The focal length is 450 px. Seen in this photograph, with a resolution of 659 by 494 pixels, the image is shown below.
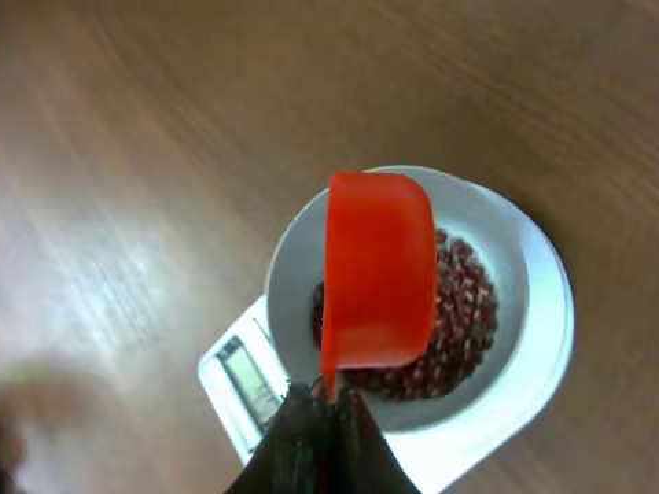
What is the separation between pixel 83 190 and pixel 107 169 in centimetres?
3.5

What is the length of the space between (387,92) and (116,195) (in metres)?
0.27

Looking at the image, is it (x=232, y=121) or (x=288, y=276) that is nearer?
(x=288, y=276)

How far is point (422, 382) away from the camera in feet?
0.70

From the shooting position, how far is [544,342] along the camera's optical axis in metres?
0.21

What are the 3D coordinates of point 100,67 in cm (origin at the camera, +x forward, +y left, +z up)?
(49.0, 25.3, 19.8)

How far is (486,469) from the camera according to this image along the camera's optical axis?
237 millimetres

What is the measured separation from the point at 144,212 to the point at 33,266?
5.76 inches

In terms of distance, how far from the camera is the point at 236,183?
364mm

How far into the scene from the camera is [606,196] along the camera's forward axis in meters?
0.25

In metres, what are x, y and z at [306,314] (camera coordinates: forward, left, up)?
(0.235, 0.012, -0.036)

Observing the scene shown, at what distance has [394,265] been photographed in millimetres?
113

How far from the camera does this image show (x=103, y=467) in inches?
13.40

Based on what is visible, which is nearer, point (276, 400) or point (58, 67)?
point (276, 400)

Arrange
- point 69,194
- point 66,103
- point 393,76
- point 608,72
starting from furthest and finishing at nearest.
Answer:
point 66,103, point 69,194, point 393,76, point 608,72

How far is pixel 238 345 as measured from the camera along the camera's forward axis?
0.30 metres

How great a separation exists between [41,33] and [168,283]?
1.428 ft

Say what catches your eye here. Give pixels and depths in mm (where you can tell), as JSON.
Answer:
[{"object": "scoop", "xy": [376, 268], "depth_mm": 112}, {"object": "bowl", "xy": [507, 239]}]
